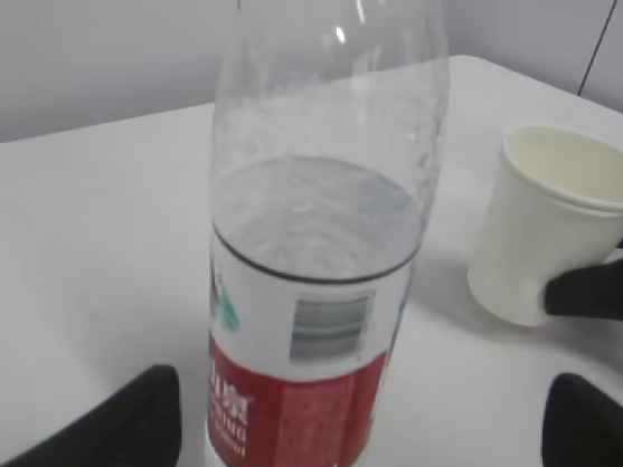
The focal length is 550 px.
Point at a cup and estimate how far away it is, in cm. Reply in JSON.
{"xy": [570, 194], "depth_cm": 27.0}
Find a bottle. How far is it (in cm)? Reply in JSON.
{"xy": [311, 235], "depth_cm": 14.4}
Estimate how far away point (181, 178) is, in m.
0.41
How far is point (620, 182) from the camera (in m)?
0.31
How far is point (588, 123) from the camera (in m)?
0.74
